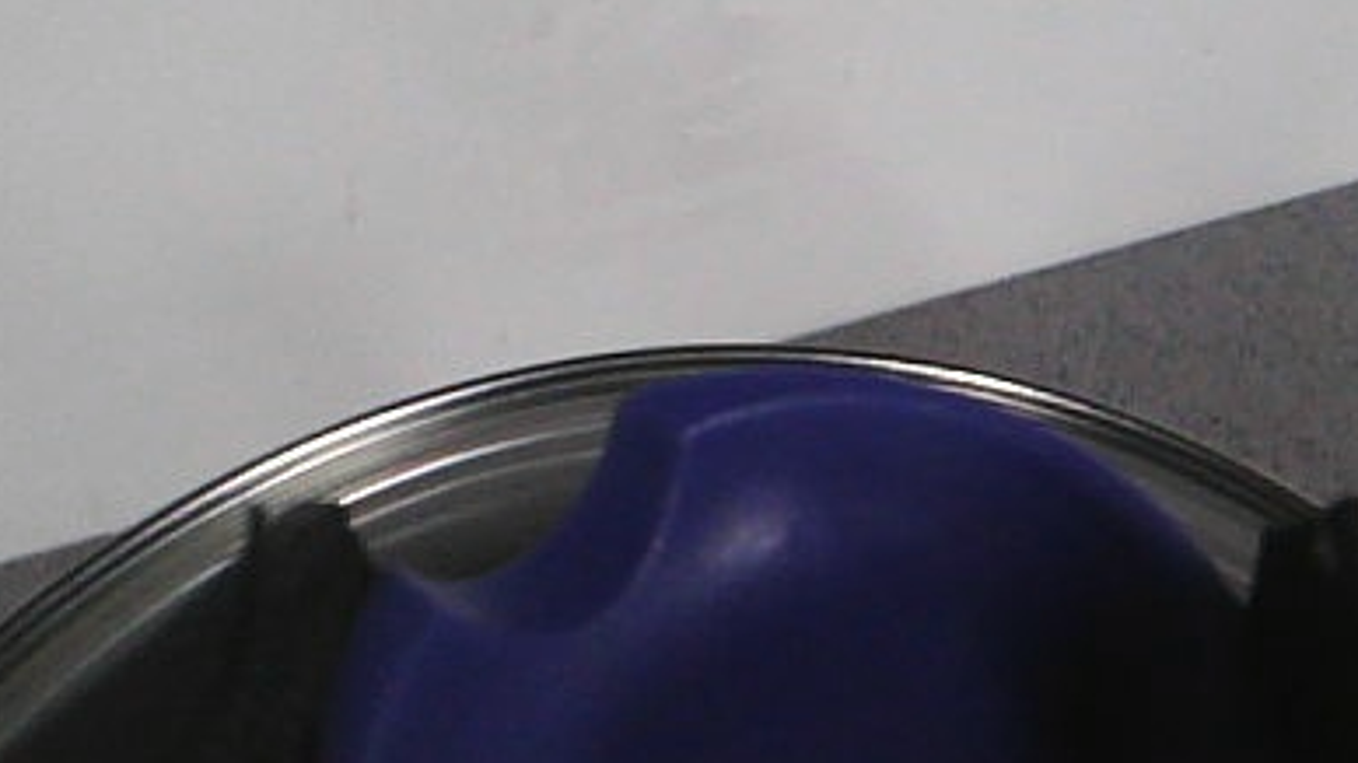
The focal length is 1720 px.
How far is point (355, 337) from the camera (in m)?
0.408
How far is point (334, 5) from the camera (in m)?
0.365
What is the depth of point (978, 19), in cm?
44.7
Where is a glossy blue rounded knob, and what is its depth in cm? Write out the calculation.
Location: (827, 750)
Edges: (330, 712), (1230, 712)
Span in pixels = 1230 - 330 = 900 px
True span ≈ 5.4 cm
Depth = focal length · true span / span in pixels = 1720 · 5.4 / 900 = 10.3 cm
